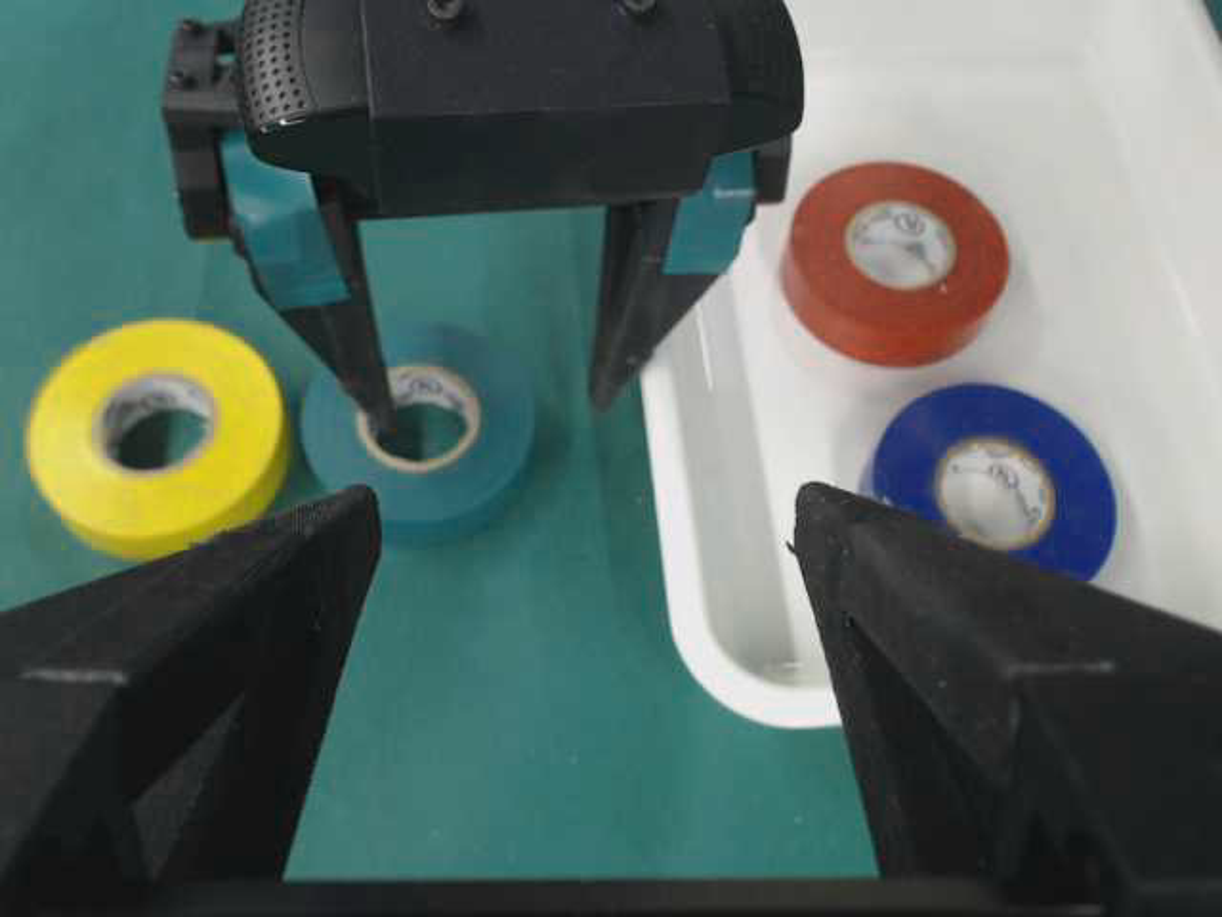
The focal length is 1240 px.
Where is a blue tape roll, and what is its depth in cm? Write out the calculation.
Pixel: (961, 440)
Edge pixels: (894, 422), (1115, 517)
Span in pixels = sqrt((1115 - 894)**2 + (517 - 422)**2) = 241 px
Real span ~ 7.0 cm
Depth = focal length * real span / span in pixels = 1240 * 7.0 / 241 = 36.0 cm
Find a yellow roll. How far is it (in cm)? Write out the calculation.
Pixel: (138, 371)
Edge pixels: (36, 486), (276, 386)
Span in pixels = sqrt((276 - 36)**2 + (486 - 386)**2) = 260 px
Real span ~ 7.1 cm
Depth = focal length * real span / span in pixels = 1240 * 7.1 / 260 = 33.9 cm
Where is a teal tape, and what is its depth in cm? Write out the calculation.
Pixel: (273, 201)
Edge pixels: (242, 231), (318, 206)
Span in pixels = sqrt((318 - 242)**2 + (231 - 206)**2) = 80 px
Real span ~ 1.6 cm
Depth = focal length * real span / span in pixels = 1240 * 1.6 / 80 = 24.8 cm
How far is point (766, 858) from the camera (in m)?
0.33
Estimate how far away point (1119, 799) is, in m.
0.08
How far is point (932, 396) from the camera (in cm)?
37.9
